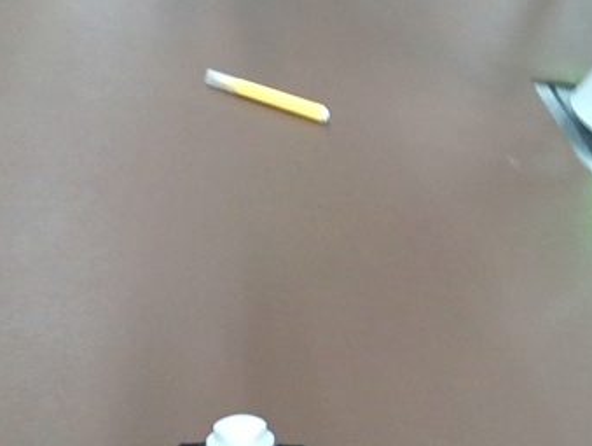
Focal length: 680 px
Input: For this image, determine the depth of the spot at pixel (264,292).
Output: 520 mm
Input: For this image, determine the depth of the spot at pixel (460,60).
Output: 911 mm
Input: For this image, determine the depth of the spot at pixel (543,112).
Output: 842 mm
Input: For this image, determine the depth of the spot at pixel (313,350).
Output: 486 mm
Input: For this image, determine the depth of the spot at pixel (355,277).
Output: 552 mm
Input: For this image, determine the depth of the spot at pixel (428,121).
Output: 770 mm
